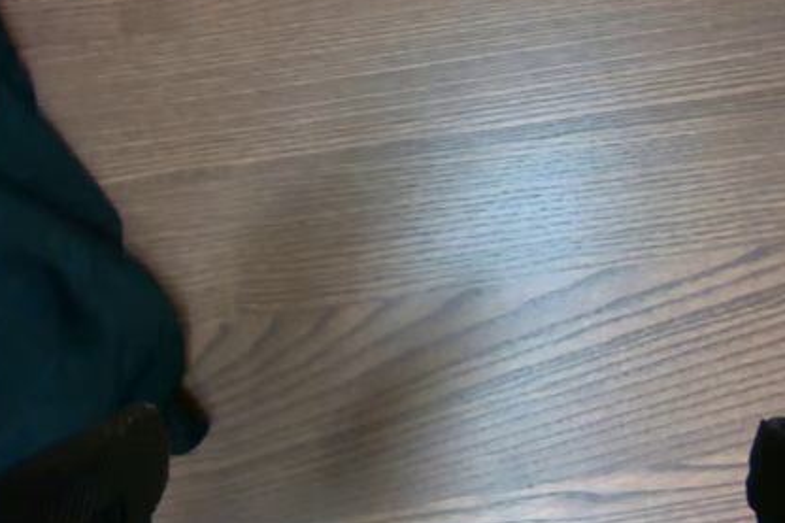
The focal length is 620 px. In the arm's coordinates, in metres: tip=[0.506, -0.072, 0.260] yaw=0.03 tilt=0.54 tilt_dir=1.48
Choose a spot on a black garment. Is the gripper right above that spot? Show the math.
Black garment: pixel (17, 325)
Going straight down, the gripper lands at: (425, 317)
Gap right in the picture ≈ -0.211 m
Gap up in the picture ≈ -0.005 m
Picture right, in the arm's axes = (cos(yaw), sin(yaw)) = (cos(0.03), sin(0.03)) = (1.000, 0.030)
Picture up, in the arm's axes = (-sin(yaw), cos(yaw)) = (-0.030, 1.000)
Move = gap right × picture right + gap up × picture up = -0.211 × (1.000, 0.030) + (-0.005) × (-0.030, 1.000) = (-0.211, -0.011) m
New position = tip + move = (0.506, -0.072) + (-0.211, -0.011) = (0.295, -0.083) m
Distance to move = √((-0.211)² + (-0.011)²) = 0.211 m
Lined up (within 0.02 m)? 0.211 ≥ 0.02, so no
